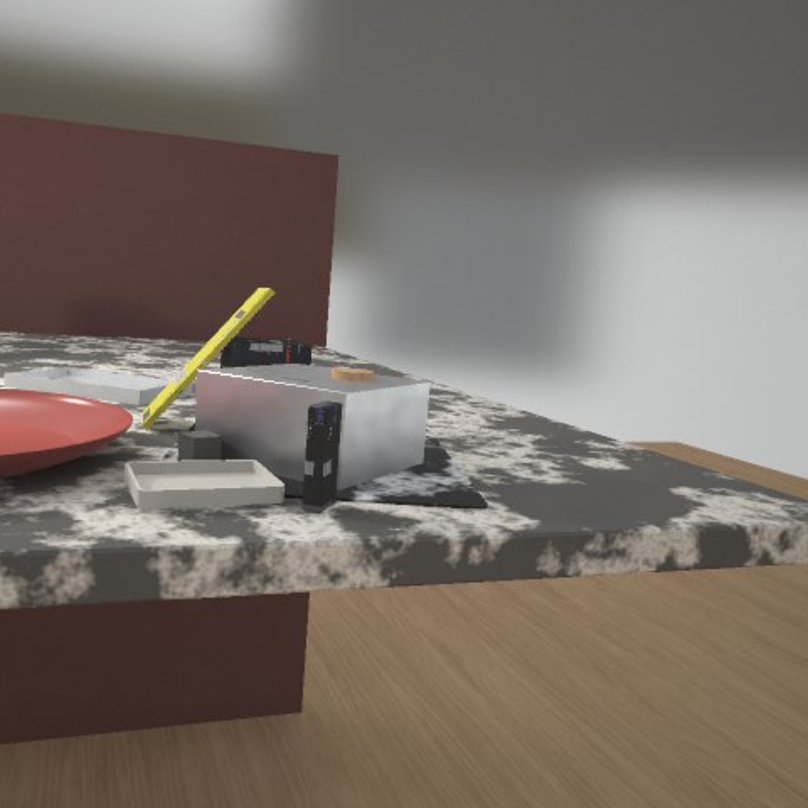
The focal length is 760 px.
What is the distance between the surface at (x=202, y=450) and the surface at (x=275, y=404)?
0.060 m
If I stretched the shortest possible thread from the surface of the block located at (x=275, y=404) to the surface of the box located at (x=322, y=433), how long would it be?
0.025 m
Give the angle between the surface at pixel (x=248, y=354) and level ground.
90°
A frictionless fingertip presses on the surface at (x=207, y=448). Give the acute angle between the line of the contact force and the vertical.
90°
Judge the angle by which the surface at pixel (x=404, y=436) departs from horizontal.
90°
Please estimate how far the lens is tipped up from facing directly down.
82°
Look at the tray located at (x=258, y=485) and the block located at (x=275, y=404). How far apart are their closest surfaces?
0.012 m
